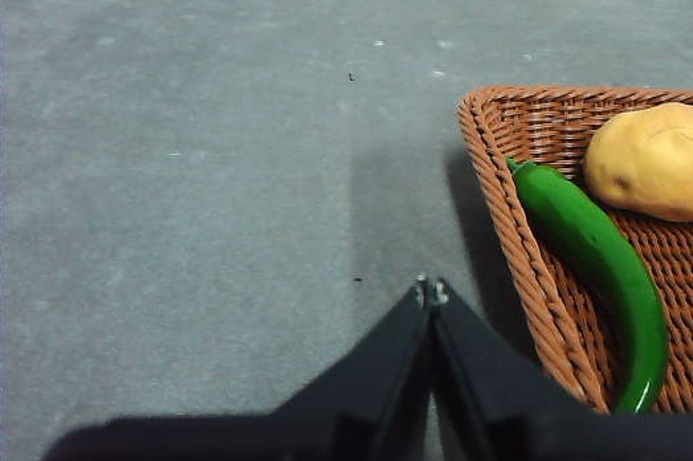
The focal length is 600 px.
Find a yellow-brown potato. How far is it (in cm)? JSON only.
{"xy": [673, 162], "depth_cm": 31.1}
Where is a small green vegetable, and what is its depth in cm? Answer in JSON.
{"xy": [575, 228], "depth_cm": 29.2}
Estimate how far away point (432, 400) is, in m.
0.13
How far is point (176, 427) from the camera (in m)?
0.06
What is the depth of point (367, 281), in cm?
30.4
